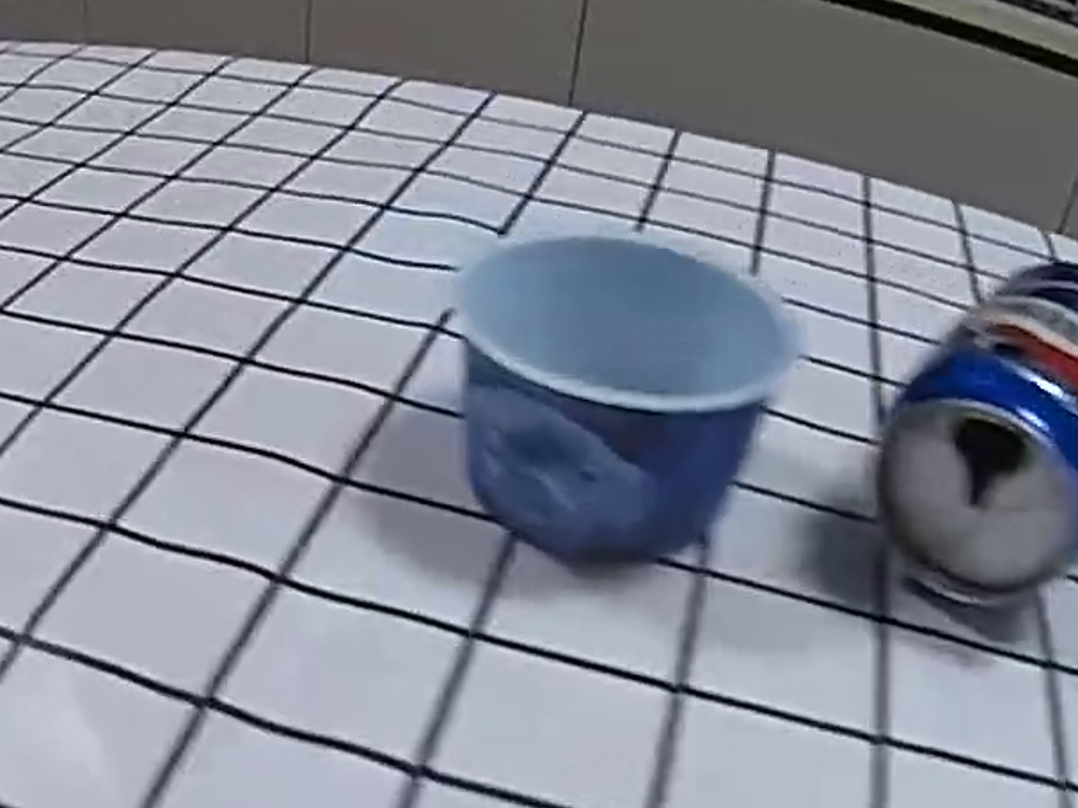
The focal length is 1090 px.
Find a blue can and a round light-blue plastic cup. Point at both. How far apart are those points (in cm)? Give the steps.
Blue can: at (1002, 448), depth ≈ 23.1 cm
Round light-blue plastic cup: at (627, 407), depth ≈ 22.5 cm
Difference across the image ≈ 8.7 cm
Depth difference = 23.1 - 22.5 = 0.6 cm
Straight-line distance = √(difference across the image² + depth difference²) = √(8.7² + 0.6²) = 8.7 cm
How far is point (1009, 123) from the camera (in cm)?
139.6
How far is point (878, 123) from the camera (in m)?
1.455
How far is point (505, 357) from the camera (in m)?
0.233
